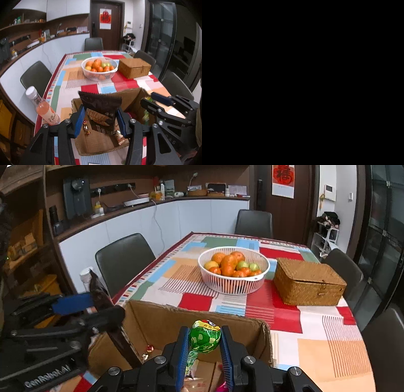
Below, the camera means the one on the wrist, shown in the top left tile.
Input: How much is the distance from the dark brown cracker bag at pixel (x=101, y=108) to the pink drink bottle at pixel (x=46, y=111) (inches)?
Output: They're about 8.7 in apart.
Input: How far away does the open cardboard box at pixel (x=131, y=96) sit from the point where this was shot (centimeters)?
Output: About 25.4 cm.
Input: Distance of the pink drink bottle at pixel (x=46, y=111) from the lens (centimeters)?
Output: Looks like 21.4 cm.
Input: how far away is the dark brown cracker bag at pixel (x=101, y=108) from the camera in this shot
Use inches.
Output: Its depth is about 4.3 in.
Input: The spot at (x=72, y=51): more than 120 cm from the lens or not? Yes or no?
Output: yes
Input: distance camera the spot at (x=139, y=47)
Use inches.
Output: Its depth is about 64.9 in.
